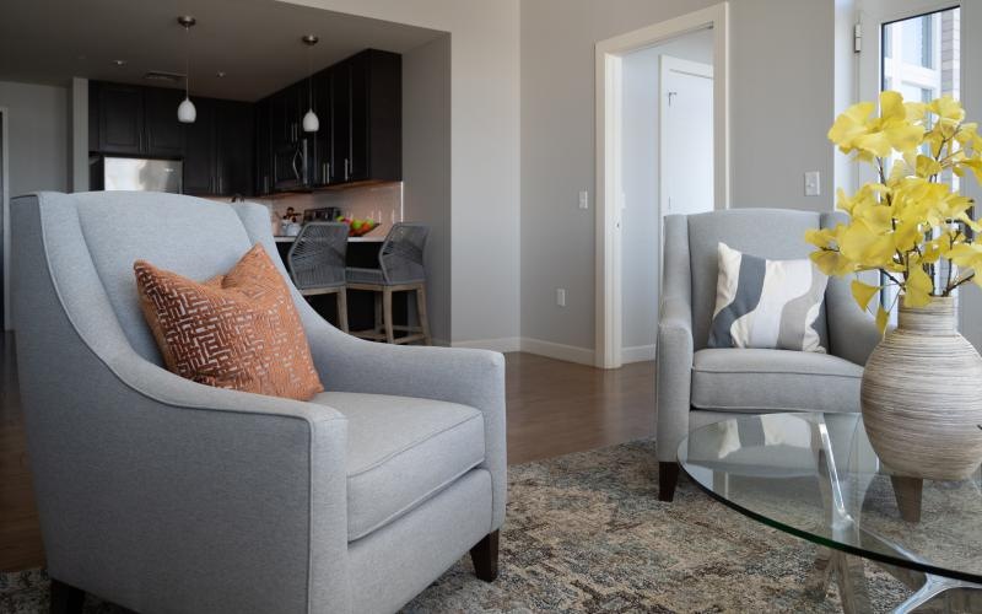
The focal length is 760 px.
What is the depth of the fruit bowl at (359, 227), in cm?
610.2
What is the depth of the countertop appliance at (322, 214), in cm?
763.3
